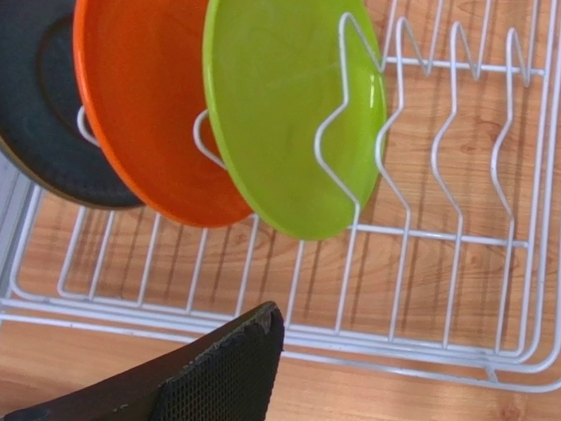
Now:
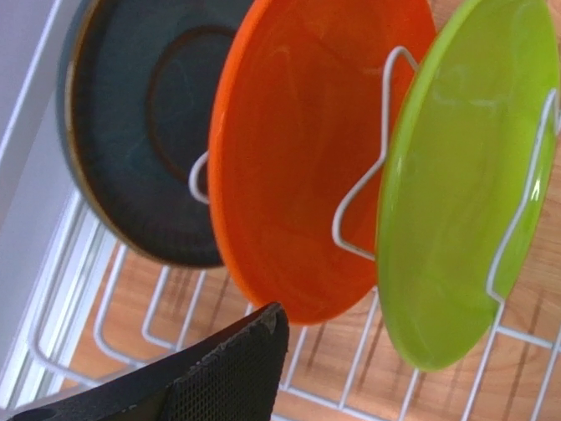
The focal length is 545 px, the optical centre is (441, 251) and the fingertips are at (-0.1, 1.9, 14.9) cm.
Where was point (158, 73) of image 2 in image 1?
[43, 46]
